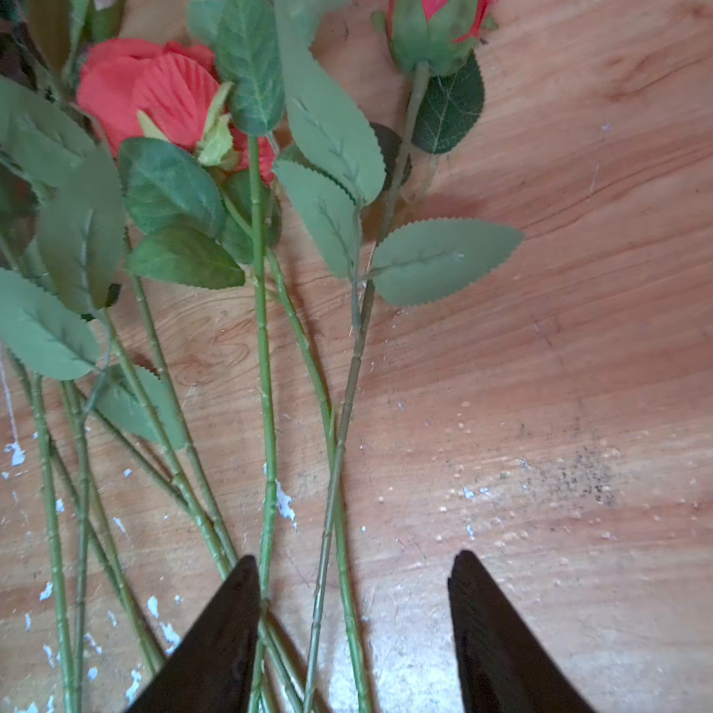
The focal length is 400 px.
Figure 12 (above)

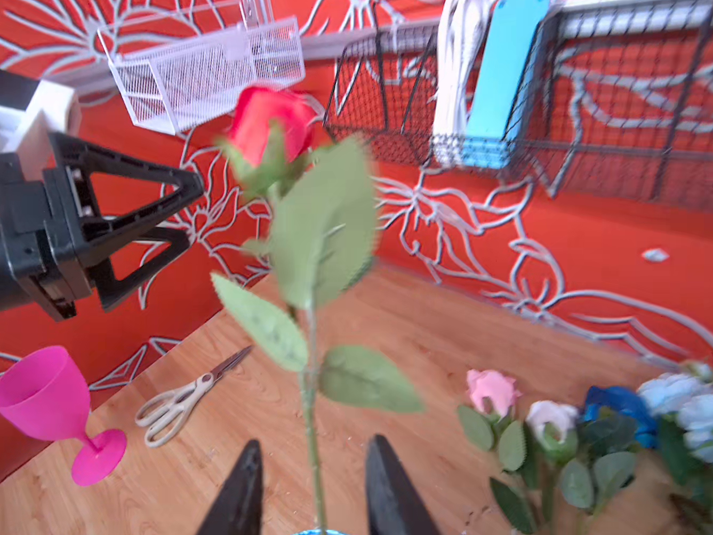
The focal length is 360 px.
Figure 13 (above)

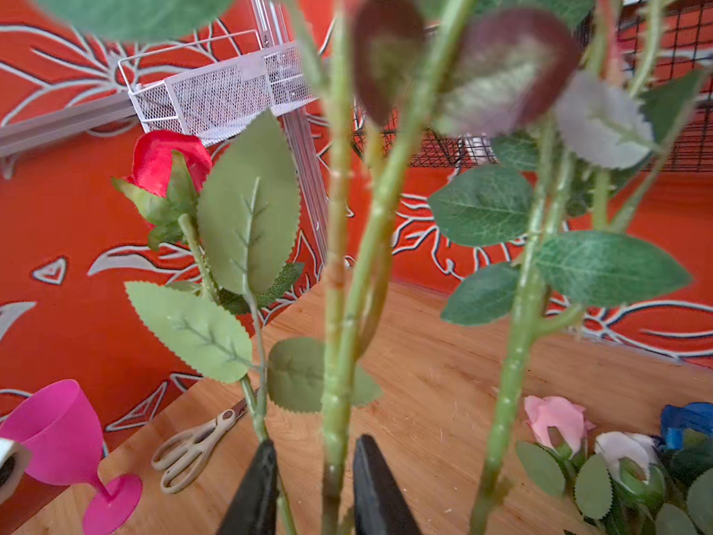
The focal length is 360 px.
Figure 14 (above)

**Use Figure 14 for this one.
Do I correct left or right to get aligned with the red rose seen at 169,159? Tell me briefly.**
Left, judging by the image.

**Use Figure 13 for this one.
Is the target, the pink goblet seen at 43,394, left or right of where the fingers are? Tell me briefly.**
Left, judging by the image.

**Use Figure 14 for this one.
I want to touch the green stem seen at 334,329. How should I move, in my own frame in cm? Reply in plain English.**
Roughly 0.5 centimetres to the right, 3.5 centimetres up and 0.4 centimetres forward.

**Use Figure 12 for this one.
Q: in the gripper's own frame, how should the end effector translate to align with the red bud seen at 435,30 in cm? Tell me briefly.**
Translate 3.4 centimetres to the right and 12.2 centimetres up.

